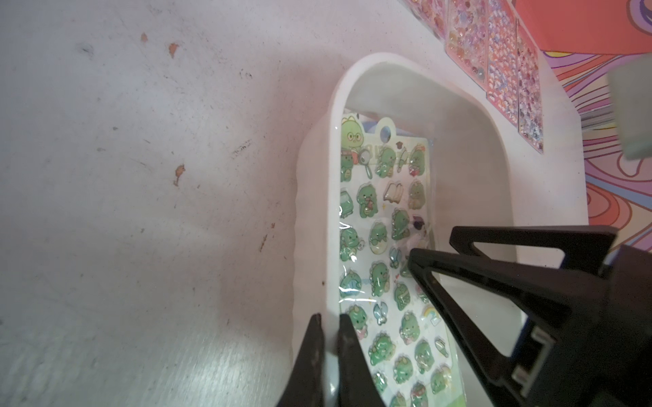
Depth comparison of pixel x=85, y=45 and pixel x=581, y=263: the farther is pixel x=581, y=263.
Of the two, pixel x=108, y=251 and pixel x=357, y=33, the farther is pixel x=357, y=33.
Of pixel x=479, y=20 and pixel x=246, y=355, nearest the camera position is pixel x=246, y=355.
